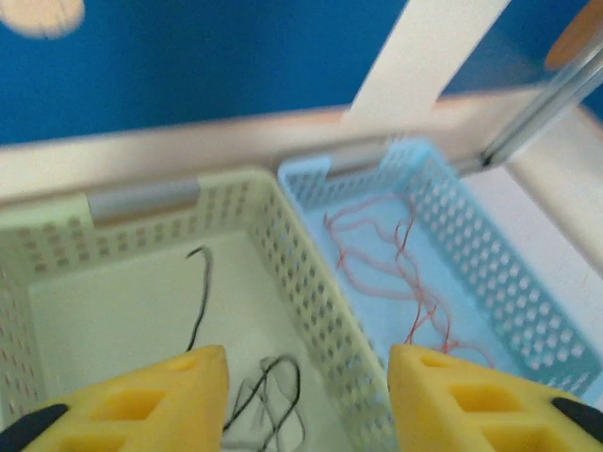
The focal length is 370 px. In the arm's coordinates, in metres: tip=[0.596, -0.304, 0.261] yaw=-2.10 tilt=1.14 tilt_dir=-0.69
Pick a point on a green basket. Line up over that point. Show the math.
Green basket: at (301, 273)
Going straight down, the gripper lands: below the picture
Offset right in the picture ≈ 0.055 m
Offset up in the picture ≈ 0.132 m
Picture right, in the arm's axes = (cos(yaw), sin(yaw)) = (cos(-2.10), sin(-2.10)) = (-0.505, -0.863)
Picture up, in the arm's axes = (-sin(yaw), cos(yaw)) = (0.863, -0.505)
Move = offset right × picture right + offset up × picture up = 0.055 × (-0.505, -0.863) + 0.132 × (0.863, -0.505) = (0.086, -0.114) m
Goal = tip + move = (0.596, -0.304) + (0.086, -0.114) = (0.682, -0.418) m
Distance to move = √(0.086² + (-0.114)²) = 0.143 m
Already lined up (within 0.02 m)? 0.143 ≥ 0.02, so no
